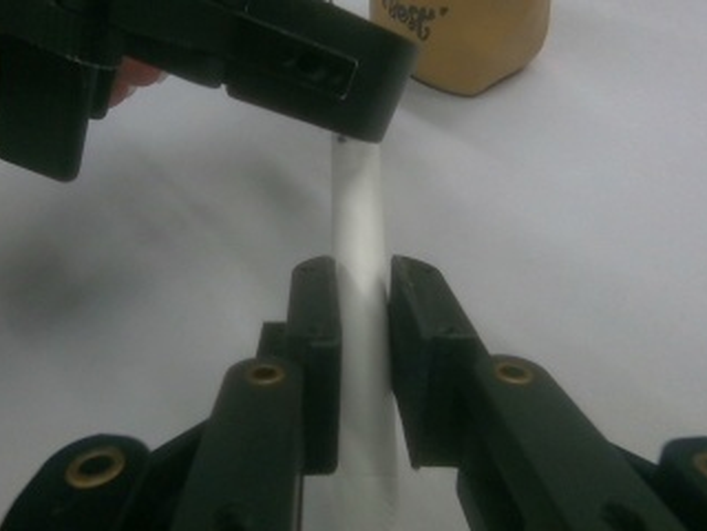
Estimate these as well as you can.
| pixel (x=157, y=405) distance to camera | 13.8 cm. |
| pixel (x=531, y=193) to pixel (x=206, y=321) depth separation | 3.4 cm. |
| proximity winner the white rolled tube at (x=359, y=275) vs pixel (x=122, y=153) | The white rolled tube at (x=359, y=275). |
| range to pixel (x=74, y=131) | 10.7 cm. |
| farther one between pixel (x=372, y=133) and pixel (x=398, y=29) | Pixel (x=398, y=29). |
